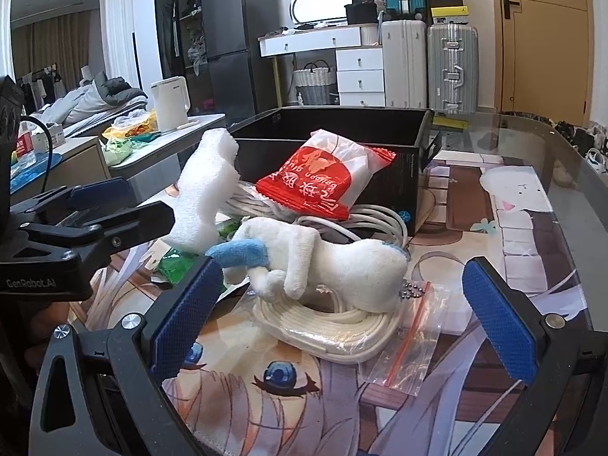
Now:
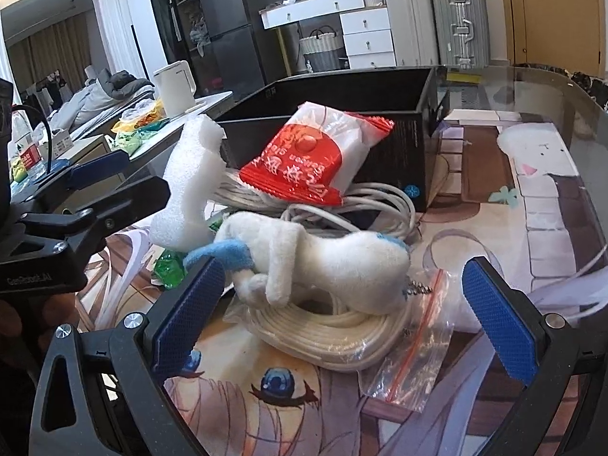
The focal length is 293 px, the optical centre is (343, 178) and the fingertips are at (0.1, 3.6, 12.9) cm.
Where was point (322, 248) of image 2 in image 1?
[334, 250]
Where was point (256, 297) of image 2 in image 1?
[273, 290]
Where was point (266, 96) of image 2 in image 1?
[273, 121]
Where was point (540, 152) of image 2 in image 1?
[519, 191]
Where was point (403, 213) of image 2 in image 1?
[398, 233]
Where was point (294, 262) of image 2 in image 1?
[310, 261]
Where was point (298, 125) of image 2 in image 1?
[312, 148]
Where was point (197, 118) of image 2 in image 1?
[216, 132]
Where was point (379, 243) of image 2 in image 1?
[384, 249]
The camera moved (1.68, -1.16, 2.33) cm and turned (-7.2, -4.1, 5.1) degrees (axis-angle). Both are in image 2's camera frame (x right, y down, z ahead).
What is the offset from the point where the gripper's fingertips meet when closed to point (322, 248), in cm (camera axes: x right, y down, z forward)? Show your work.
Same point in image 1: (334, 250)
Lens distortion: small
Without the rotation = (334, 250) rotated by (7.2, 4.1, -5.1) degrees = (360, 212)
Disparity in x = 360 - 322 = 38 px
Pixels from centre = 360 - 343 = 17 px
Depth = (focal length · move right - pixels from centre · move ahead) / disparity = (293 · 1.68 - 17 · 2.33) / 38 = (492.24 - 39.61) / 38 = 452.63 / 38 = 11.9 cm
Right of the camera = (x - centre x) · depth / focal length = (322 - 343) · 11.9 / 293 = -0.9 cm
Down from the camera = (y - centre y) · depth / focal length = (248 - 178) · 11.9 / 293 = 2.8 cm
From the fingertips = (right, down, depth) - fingertips = (-0.9, 2.8, 11.9) - (0.1, 3.6, 12.9) = (-1.0, -0.8, -1.0) cm
Would the fingertips close on that exact spot? yes
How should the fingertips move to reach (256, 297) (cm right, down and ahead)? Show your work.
Same point in image 1: (273, 290)
Lens distortion: too large to triangulate
Depth by eye ≈ 11.2 cm
Right of the camera ≈ -3.7 cm
Down from the camera ≈ 5.0 cm
From the fingertips = (right, down, depth) - fingertips = (-3.7, 5.0, 11.2) - (0.1, 3.6, 12.9) = (-3.8, 1.4, -1.7) cm
Would the fingertips close on that exact spot? maybe
